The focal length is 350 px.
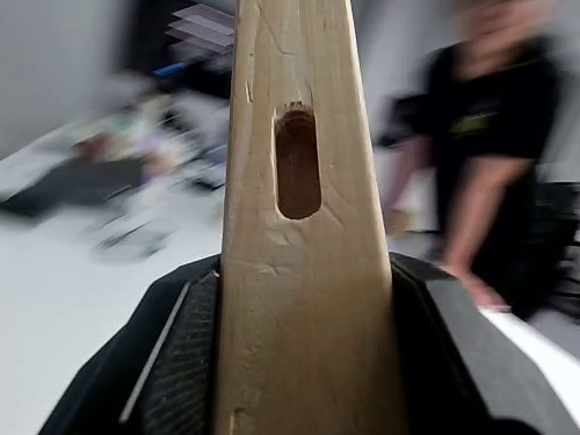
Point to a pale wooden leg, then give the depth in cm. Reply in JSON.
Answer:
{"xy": [303, 227], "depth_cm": 8.2}

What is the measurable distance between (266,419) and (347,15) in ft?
0.36

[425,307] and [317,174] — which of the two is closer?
[425,307]

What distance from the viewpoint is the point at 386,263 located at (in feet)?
0.25

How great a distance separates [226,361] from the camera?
0.236ft

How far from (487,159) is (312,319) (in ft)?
3.23

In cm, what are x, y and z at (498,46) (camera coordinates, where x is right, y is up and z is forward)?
(51.1, 41.7, 88.4)

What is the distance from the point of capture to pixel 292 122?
98 millimetres

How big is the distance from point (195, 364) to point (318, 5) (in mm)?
105

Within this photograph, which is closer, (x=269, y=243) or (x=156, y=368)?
(x=156, y=368)

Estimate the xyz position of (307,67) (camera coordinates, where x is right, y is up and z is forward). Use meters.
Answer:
(0.005, 0.042, 0.101)

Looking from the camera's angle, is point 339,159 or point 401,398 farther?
point 339,159

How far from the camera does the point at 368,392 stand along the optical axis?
0.07 m

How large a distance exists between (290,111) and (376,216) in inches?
1.47

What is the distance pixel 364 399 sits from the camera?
0.07 metres

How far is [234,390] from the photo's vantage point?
7.0 cm

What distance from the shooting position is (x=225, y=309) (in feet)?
0.25

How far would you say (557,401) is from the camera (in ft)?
0.16
